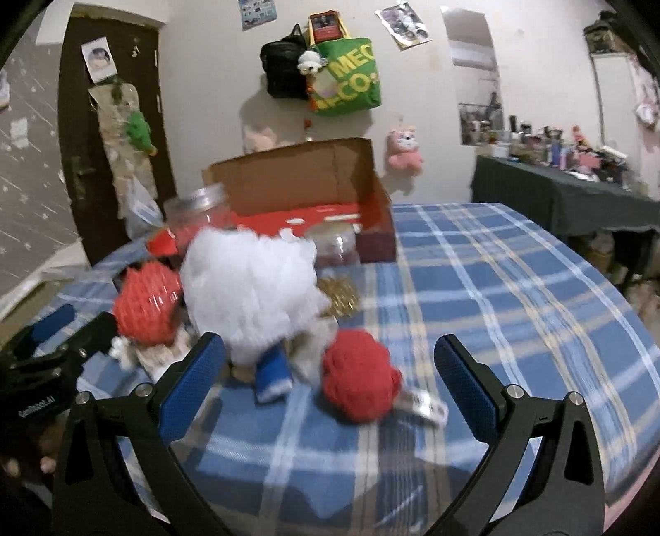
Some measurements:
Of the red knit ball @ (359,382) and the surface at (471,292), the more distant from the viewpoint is the surface at (471,292).
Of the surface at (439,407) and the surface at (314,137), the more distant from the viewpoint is the surface at (314,137).
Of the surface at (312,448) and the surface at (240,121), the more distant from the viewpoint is the surface at (240,121).
